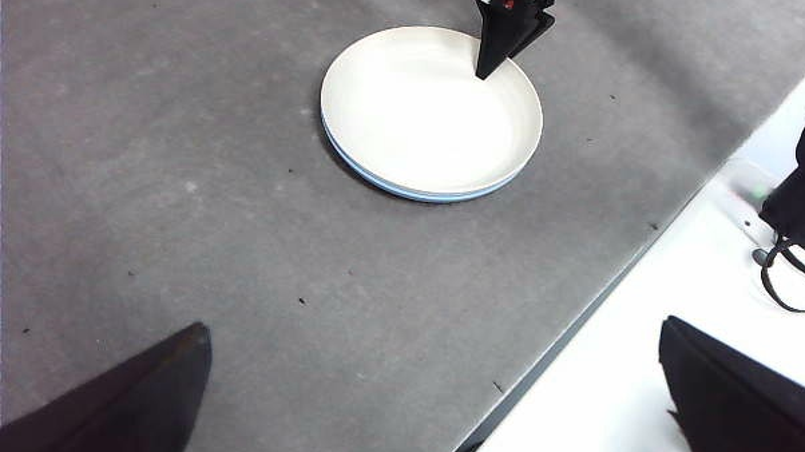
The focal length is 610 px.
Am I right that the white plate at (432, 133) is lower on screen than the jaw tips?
No.
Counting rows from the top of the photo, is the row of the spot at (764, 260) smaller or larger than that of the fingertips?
Smaller.
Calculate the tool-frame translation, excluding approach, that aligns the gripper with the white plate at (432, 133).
Left: 0.6cm and down: 7.4cm.
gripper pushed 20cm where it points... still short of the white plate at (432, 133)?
Yes.
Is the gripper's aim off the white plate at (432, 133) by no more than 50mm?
No.
